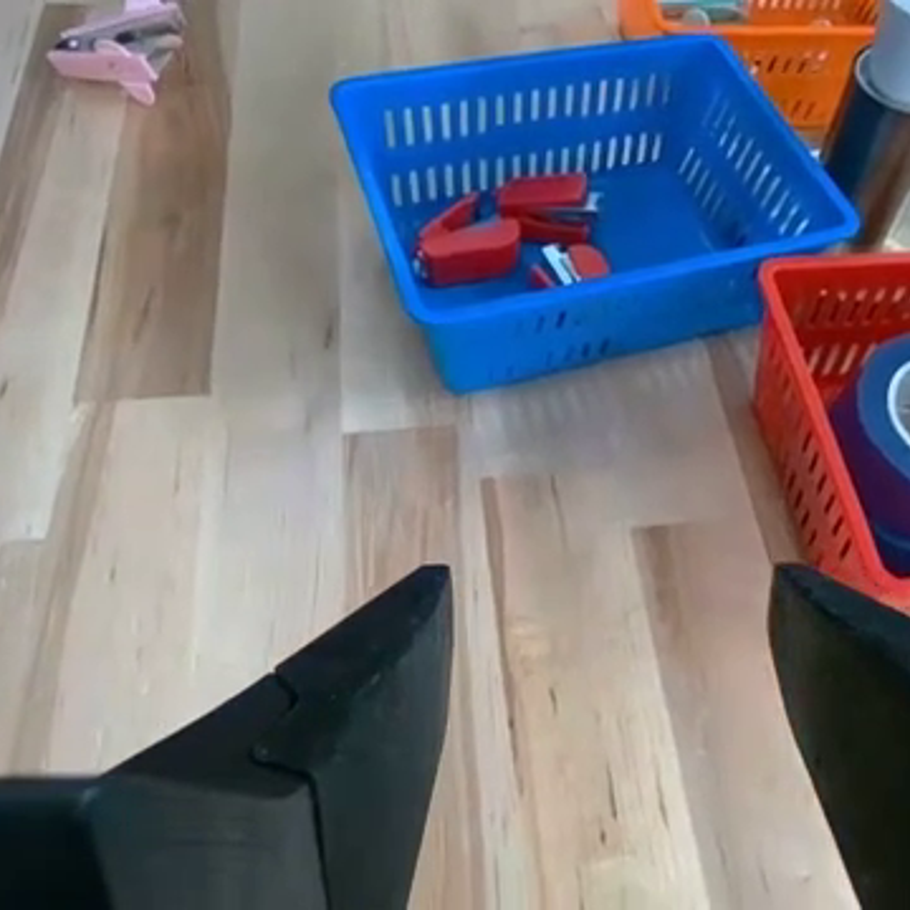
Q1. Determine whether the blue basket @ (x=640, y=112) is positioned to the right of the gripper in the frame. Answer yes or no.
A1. yes

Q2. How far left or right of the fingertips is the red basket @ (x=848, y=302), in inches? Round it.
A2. right: 4 inches

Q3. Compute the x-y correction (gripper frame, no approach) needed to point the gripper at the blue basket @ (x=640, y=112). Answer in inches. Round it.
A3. right: 1 inch and up: 3 inches

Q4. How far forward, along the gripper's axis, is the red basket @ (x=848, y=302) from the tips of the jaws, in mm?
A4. 177 millimetres

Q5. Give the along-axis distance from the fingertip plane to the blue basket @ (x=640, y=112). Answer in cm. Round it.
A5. 26 centimetres

